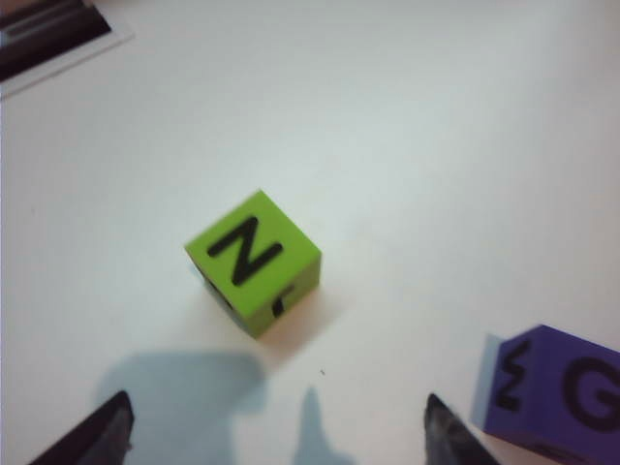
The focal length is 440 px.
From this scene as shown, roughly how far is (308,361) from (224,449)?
0.061 meters

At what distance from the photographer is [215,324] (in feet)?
0.832

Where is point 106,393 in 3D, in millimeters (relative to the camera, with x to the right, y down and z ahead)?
(-114, 86, 237)

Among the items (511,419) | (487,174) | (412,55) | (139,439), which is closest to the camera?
(511,419)

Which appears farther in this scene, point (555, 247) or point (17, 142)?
point (17, 142)

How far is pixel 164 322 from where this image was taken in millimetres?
253

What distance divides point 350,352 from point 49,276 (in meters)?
0.183

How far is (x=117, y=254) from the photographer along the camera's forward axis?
0.270 meters

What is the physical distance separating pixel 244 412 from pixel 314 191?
14.0 cm

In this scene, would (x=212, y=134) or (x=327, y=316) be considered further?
(x=212, y=134)

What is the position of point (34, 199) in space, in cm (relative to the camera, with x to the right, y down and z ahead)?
(-18.2, -2.2, 28.4)

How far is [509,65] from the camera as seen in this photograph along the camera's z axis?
33.8cm

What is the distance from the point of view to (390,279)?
267 mm

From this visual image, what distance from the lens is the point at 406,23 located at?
1.161 feet

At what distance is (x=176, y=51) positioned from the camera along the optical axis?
1.105 ft

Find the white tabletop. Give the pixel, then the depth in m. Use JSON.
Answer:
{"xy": [436, 145], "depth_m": 0.307}

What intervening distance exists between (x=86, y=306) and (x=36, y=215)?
2.88 inches

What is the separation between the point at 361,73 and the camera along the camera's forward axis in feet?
1.091
